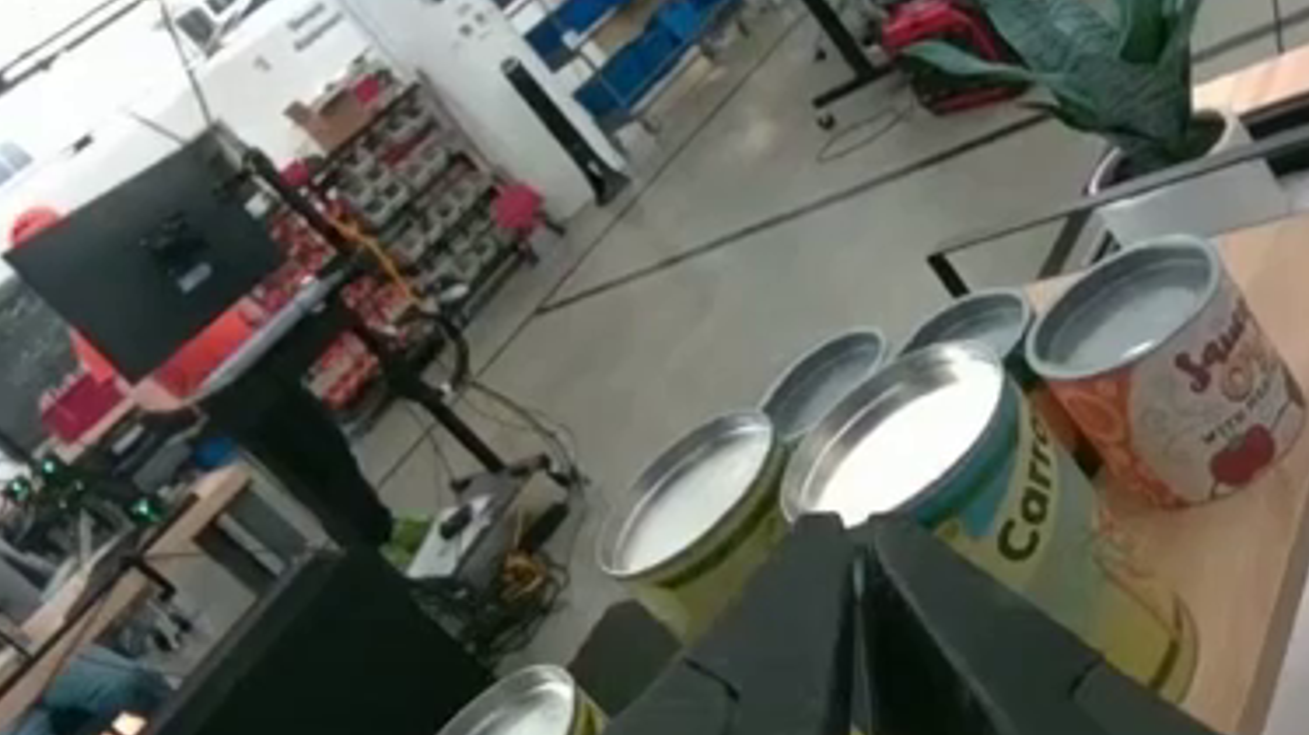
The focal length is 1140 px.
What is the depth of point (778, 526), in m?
0.32
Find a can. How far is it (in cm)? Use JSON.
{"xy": [1174, 386], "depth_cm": 31.9}
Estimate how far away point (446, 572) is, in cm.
314.2
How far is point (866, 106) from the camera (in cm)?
445.0
